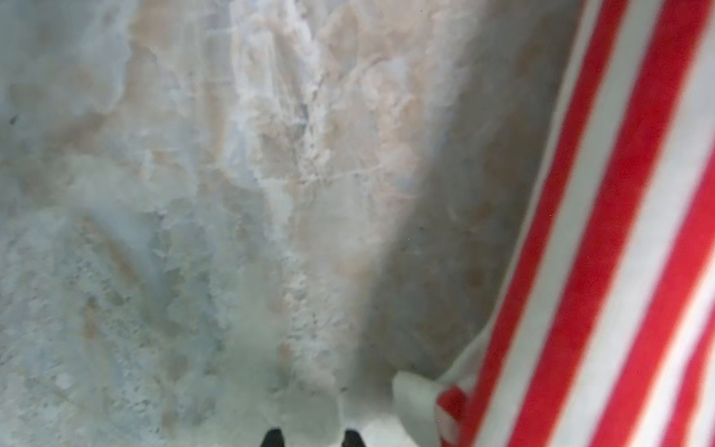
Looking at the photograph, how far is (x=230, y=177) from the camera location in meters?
0.083

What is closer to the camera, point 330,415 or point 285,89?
point 285,89

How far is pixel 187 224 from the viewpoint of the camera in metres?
0.086

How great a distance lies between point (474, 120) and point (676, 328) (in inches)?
1.70

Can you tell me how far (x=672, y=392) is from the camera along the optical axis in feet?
0.209

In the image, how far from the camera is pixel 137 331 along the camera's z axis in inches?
3.76

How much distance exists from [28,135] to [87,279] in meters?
0.034

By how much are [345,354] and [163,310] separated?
4.6cm

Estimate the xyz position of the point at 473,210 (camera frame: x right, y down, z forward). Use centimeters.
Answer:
(2.3, -0.3, 8.5)

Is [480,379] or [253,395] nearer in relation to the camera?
[480,379]

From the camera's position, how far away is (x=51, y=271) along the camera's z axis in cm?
9.1

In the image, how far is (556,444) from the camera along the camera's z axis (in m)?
0.062

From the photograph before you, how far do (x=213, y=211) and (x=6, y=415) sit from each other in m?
0.091

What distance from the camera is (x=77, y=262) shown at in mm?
90

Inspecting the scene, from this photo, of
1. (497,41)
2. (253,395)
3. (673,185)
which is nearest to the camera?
(673,185)

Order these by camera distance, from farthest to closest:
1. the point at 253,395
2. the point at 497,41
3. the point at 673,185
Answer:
the point at 253,395 → the point at 497,41 → the point at 673,185

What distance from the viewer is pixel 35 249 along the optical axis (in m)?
0.089

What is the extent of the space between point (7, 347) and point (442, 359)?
0.114 metres

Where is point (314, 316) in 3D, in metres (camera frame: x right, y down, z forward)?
(-0.011, 0.020, 0.093)

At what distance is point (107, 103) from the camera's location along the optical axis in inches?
3.10

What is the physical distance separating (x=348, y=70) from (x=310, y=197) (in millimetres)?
25

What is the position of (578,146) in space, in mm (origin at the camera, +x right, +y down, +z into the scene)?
(31, -10, 60)
